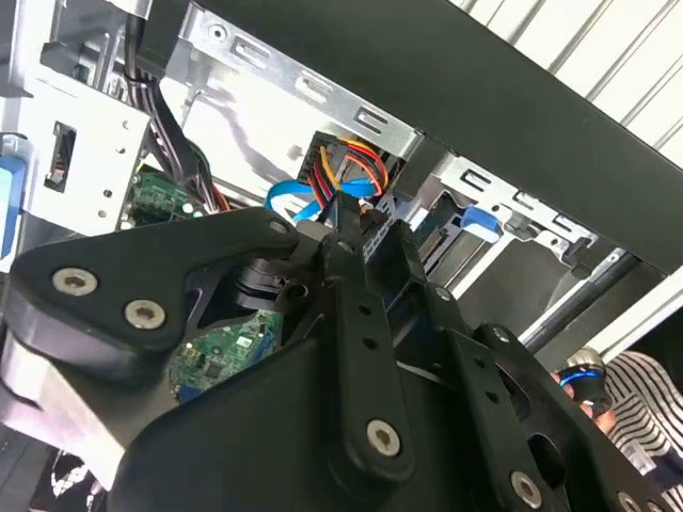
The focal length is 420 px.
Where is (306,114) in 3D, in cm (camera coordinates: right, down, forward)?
(-2.4, -10.1, 31.0)

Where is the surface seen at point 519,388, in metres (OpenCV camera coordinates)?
(0.046, 0.035, 0.107)

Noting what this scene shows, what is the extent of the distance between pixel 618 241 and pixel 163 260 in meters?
0.173

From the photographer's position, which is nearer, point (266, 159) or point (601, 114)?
point (601, 114)

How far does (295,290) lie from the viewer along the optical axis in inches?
4.49

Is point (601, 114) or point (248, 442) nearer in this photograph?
point (248, 442)

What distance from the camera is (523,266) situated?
0.252m

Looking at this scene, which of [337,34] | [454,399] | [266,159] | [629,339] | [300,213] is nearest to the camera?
[454,399]

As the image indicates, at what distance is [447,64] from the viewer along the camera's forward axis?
0.434 ft

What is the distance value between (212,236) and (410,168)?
84 mm

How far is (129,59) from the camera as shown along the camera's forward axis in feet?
0.504

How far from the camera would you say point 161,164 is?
228mm

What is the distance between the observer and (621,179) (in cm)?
15.6

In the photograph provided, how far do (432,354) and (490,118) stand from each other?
83 millimetres

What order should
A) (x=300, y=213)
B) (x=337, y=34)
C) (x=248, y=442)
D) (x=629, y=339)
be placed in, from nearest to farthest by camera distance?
(x=248, y=442), (x=337, y=34), (x=300, y=213), (x=629, y=339)

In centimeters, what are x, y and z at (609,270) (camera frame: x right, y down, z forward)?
(12.0, 0.8, 18.7)

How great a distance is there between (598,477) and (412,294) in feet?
0.207

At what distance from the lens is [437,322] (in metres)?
0.113

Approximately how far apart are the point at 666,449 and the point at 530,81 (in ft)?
2.052

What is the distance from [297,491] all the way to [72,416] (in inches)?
1.49

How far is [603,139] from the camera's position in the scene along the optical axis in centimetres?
14.7

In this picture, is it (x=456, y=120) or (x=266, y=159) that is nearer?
(x=456, y=120)

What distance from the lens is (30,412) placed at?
0.237ft
